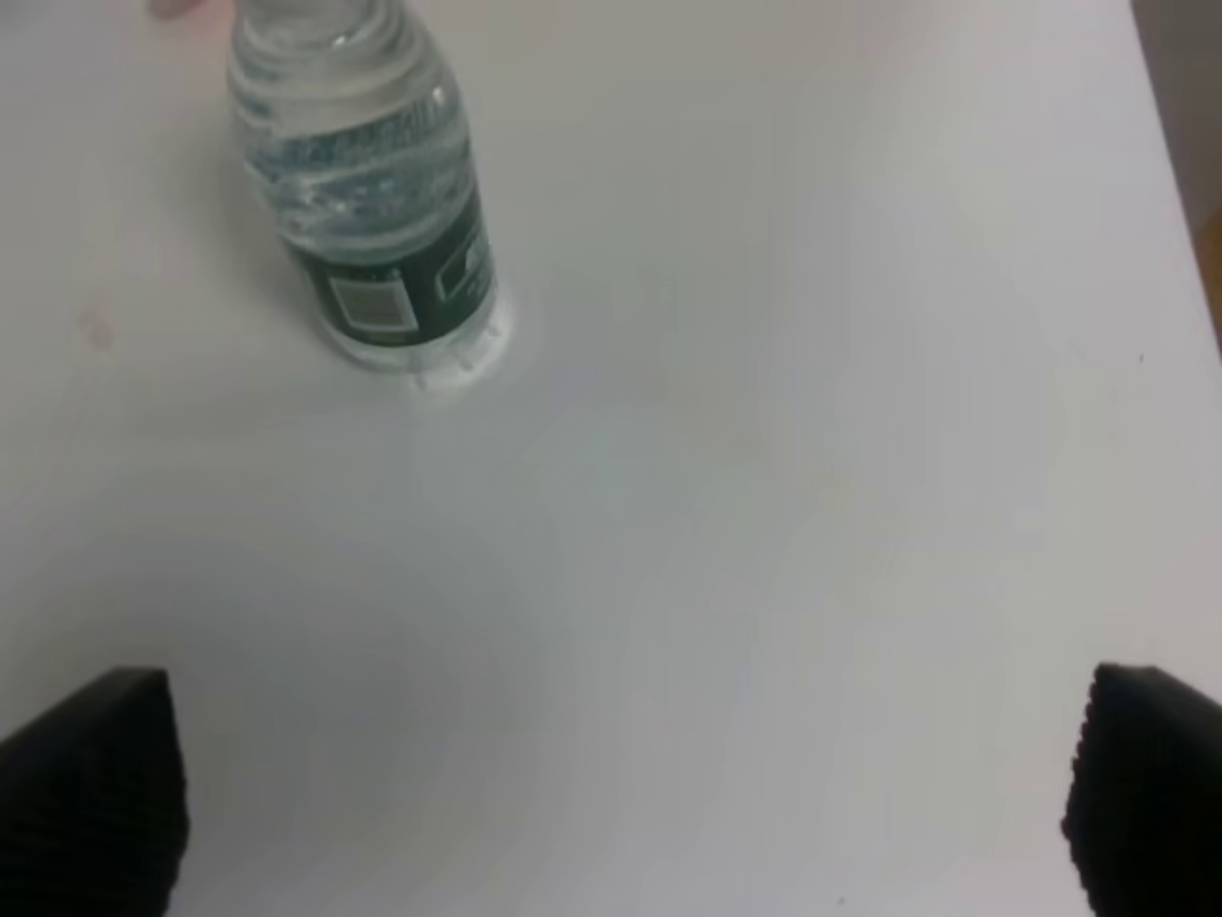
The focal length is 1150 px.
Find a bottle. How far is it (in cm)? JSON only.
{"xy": [346, 100], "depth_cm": 26.8}
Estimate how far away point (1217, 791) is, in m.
0.10
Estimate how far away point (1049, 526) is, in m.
0.37
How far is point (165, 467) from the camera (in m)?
0.38
